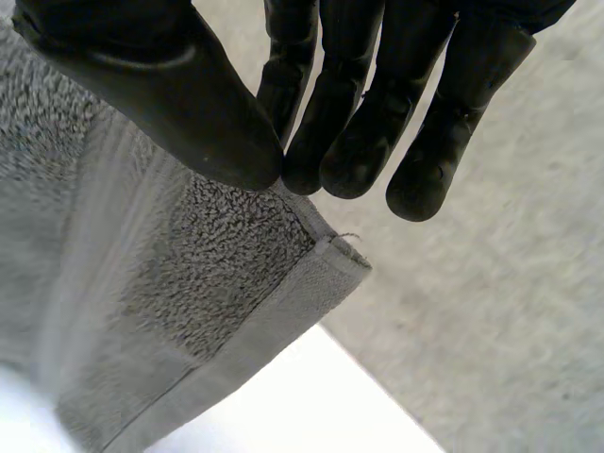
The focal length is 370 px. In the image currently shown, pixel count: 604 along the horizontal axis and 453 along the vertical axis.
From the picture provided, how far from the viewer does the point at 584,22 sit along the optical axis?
1.592ft

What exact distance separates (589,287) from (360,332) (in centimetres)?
34.6

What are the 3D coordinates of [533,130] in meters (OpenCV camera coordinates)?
(0.332, -0.131, 0.521)

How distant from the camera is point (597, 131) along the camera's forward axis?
491mm

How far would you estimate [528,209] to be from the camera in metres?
0.53

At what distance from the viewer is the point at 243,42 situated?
2.260ft

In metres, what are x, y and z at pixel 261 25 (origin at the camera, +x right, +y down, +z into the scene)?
(-0.067, -0.358, 0.670)

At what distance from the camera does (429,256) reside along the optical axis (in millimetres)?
598

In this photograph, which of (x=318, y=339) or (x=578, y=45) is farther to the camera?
(x=318, y=339)

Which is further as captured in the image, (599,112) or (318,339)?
(318,339)

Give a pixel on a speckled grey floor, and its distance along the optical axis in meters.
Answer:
(491, 312), 0.570 meters

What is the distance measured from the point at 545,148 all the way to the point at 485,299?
236 millimetres

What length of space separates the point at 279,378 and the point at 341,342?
0.19 m

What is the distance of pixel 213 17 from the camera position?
2.327ft

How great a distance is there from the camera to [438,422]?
2.041 feet

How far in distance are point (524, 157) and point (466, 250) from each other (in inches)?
6.21

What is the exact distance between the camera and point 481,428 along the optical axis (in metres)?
0.59
